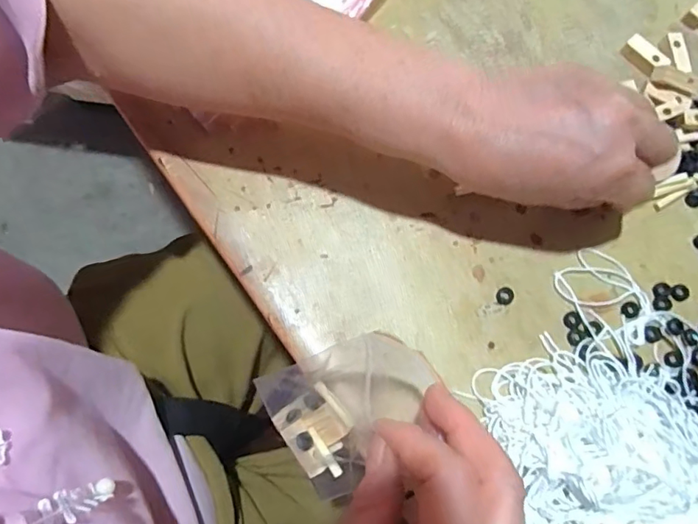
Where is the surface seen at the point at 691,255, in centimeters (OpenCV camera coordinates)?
(21.0, -0.4, 31.9)

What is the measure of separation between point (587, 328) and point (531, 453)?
3.21 inches

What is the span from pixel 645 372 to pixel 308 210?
0.214 meters

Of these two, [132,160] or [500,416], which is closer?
[500,416]

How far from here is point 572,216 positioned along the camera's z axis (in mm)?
323

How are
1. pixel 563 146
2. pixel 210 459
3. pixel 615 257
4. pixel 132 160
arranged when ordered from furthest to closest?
pixel 132 160 → pixel 210 459 → pixel 615 257 → pixel 563 146

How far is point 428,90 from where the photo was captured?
248 mm

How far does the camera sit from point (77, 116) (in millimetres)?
1185

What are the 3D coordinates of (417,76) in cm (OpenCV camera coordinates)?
(3.3, -8.9, 24.8)

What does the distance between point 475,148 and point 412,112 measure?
0.035m

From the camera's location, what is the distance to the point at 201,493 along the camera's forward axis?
1.272ft

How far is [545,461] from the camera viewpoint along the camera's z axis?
26.8 centimetres

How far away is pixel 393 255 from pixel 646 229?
0.521ft

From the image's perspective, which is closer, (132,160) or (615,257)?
(615,257)

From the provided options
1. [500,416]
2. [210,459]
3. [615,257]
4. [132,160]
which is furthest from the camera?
[132,160]

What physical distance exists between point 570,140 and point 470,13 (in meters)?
0.167

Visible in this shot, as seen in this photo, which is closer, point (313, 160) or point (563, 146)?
point (563, 146)

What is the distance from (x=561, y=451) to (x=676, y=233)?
15.8 cm

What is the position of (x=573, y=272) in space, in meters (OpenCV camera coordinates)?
(0.135, 0.006, 0.313)

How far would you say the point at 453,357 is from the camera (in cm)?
30.1

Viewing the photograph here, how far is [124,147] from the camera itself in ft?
4.034

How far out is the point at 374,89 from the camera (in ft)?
0.803

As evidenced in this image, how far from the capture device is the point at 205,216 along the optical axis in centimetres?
32.1
